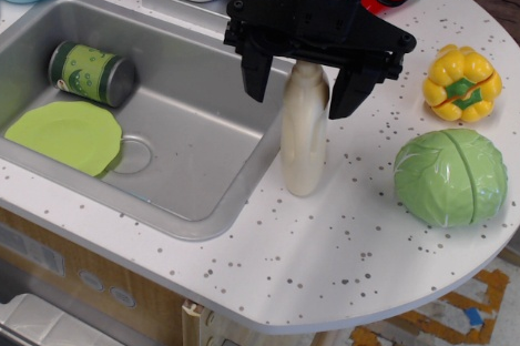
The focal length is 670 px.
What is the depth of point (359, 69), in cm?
36.9
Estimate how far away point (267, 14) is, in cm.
36.2
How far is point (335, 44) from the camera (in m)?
0.355
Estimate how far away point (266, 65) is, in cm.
37.8
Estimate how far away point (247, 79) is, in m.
0.392
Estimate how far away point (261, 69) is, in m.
0.381
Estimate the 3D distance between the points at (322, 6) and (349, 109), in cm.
8.4
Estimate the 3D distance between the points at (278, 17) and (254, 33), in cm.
1.7
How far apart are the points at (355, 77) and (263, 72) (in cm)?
5.1
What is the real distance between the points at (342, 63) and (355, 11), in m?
0.049
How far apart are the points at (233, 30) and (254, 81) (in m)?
0.034
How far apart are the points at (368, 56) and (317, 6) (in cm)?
5.0
